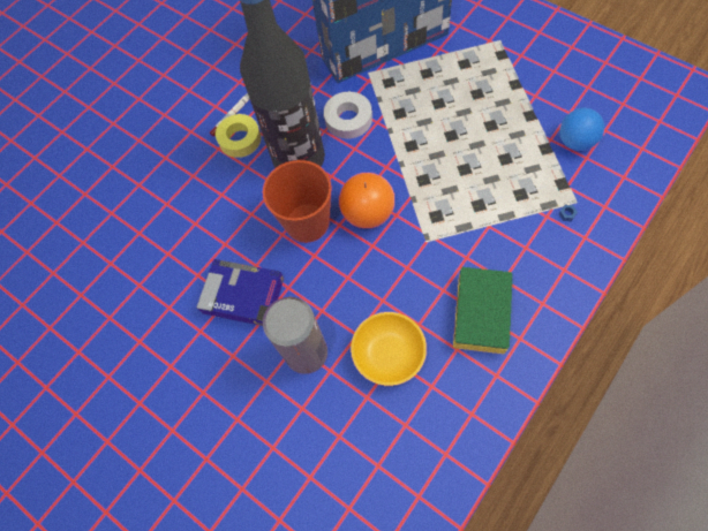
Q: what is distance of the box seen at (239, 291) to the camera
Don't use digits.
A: seventy-three centimetres
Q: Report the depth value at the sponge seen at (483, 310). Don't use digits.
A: sixty-nine centimetres
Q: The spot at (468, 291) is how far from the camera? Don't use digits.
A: seventy centimetres
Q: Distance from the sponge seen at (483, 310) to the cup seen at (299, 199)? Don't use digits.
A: twenty-eight centimetres
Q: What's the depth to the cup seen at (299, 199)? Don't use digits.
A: seventy-eight centimetres
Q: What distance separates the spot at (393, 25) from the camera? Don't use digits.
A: eighty-three centimetres
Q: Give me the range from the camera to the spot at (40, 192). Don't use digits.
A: eighty-four centimetres
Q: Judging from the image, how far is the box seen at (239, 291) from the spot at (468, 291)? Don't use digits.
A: twenty-eight centimetres
